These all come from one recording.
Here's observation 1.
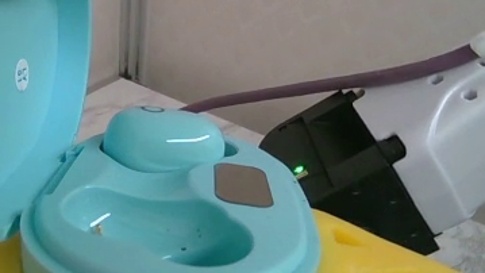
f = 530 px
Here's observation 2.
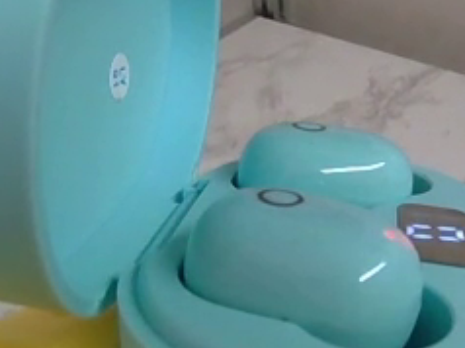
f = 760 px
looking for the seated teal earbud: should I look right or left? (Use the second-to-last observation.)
left
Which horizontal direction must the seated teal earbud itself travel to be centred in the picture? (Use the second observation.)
left
